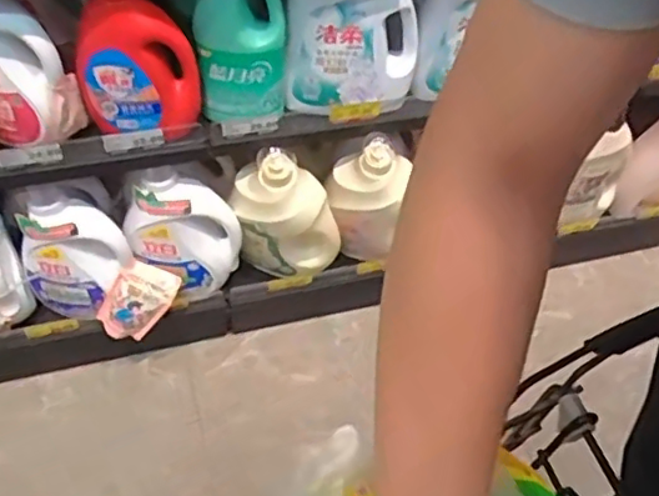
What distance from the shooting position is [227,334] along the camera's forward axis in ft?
5.082

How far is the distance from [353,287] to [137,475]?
571 millimetres

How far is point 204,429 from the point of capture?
1.452 metres

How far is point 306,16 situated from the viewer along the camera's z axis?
3.540ft

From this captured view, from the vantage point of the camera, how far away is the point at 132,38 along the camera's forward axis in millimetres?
1013

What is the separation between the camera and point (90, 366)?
1509mm

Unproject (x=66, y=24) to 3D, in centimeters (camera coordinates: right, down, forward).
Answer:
(-42.7, -36.4, 112.9)

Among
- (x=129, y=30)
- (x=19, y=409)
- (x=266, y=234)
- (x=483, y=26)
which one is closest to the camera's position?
(x=483, y=26)

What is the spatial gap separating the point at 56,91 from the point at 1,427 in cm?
73.8

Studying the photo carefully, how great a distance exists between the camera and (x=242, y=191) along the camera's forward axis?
1264 millimetres

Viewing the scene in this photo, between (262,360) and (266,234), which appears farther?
(262,360)

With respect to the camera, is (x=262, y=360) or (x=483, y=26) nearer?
(x=483, y=26)

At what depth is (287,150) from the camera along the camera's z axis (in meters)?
1.203

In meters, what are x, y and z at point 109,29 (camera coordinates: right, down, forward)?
(-0.314, -0.311, 0.987)

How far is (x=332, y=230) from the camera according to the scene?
4.440 ft

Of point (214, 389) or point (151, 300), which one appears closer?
point (151, 300)

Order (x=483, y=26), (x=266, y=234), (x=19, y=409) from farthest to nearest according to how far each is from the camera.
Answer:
(x=19, y=409) → (x=266, y=234) → (x=483, y=26)

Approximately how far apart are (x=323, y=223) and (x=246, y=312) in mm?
301

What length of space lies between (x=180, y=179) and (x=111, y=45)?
294mm

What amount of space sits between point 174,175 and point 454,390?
0.967 metres

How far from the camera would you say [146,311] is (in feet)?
4.428

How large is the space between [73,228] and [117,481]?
50.3 centimetres

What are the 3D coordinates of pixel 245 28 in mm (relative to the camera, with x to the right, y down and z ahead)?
(-129, -337, 1059)
